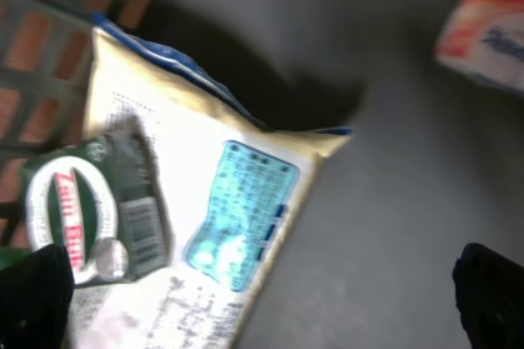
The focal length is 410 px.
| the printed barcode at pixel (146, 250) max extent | 0.030 m. |
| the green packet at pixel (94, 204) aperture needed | 0.065 m. |
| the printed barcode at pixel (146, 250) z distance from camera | 0.172 m. |
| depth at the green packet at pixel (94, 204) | 0.173 m. |
